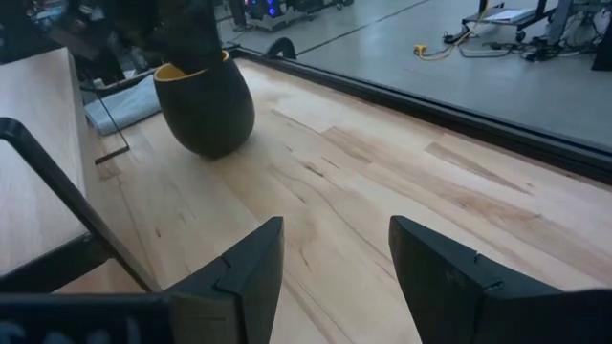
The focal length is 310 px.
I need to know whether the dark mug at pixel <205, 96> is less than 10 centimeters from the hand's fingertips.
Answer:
No.
